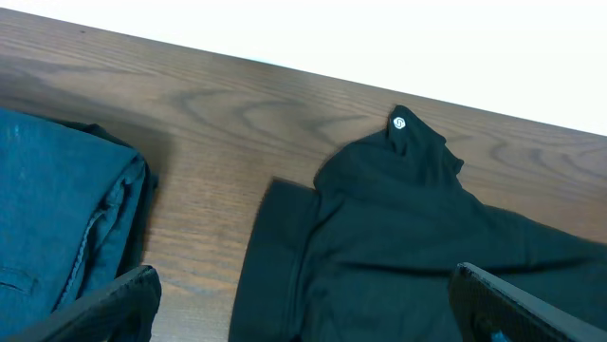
Would you say the spot at pixel column 148, row 47 sits under 300 millimetres away from the camera? no
Tell me the distance from the viewpoint to the spot at pixel column 271, row 16. [millimetres] A rough figure will do. Answer in a sentence. From where the picture was taken, the spot at pixel column 271, row 16 is about 421 millimetres away.
What's the as-the-crow-flies distance from the spot at pixel column 181, row 297 to the spot at pixel column 271, row 16 in millimetres? A rough figure will do. Answer in a sentence. The straight-line distance between the spot at pixel column 181, row 297 and the spot at pixel column 271, row 16 is 376 millimetres.
